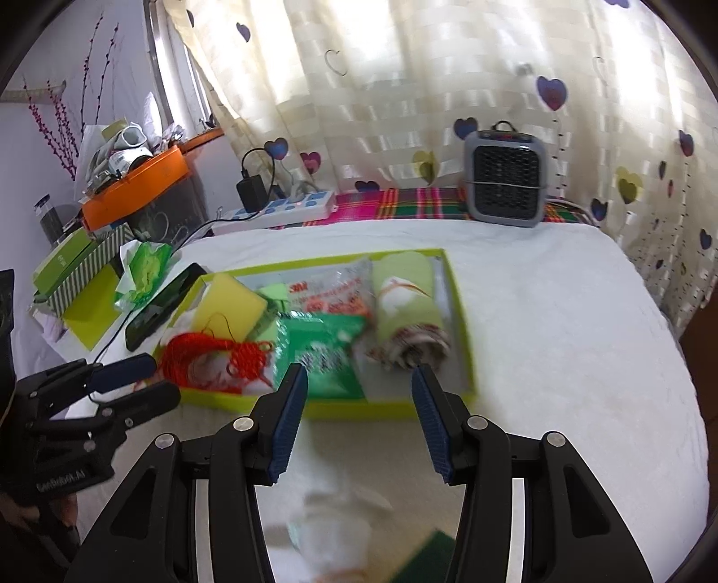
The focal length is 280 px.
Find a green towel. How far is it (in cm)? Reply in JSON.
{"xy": [412, 337], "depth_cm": 16.3}
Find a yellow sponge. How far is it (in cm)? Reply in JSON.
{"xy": [228, 312], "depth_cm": 21.6}
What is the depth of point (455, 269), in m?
0.280
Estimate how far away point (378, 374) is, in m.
0.200
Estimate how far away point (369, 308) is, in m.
0.221
